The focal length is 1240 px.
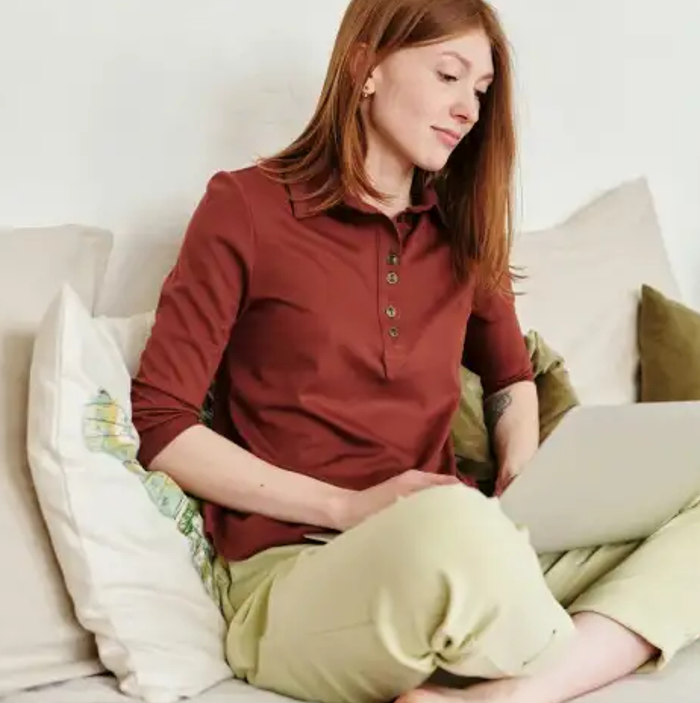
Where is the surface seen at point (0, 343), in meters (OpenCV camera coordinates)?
(-0.32, -0.01, 1.16)

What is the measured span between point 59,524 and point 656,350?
3.11ft

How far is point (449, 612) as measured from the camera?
3.03 ft

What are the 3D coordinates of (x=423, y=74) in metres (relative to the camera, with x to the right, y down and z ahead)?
(0.08, -0.29, 1.31)

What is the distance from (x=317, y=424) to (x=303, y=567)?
23 cm

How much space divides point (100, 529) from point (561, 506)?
40cm

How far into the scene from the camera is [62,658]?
1093mm

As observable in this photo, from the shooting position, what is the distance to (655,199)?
6.66 ft

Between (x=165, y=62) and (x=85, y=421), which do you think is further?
(x=165, y=62)

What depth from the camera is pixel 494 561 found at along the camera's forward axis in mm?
926

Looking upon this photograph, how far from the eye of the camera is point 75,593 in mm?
1084

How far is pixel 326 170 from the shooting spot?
133 centimetres

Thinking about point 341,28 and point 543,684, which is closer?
point 543,684

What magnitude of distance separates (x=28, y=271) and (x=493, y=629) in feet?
2.04

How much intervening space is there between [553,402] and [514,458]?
0.52ft

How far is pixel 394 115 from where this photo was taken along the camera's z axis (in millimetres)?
1323

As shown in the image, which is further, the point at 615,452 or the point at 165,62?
the point at 165,62

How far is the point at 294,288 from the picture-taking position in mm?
1277

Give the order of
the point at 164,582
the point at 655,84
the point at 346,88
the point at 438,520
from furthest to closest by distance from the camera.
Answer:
the point at 655,84 → the point at 346,88 → the point at 164,582 → the point at 438,520

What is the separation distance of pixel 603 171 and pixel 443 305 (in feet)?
2.27

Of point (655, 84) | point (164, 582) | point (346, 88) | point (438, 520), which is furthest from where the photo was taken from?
point (655, 84)

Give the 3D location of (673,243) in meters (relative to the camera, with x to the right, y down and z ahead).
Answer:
(0.54, -0.18, 2.07)

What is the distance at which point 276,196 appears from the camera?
1.30m
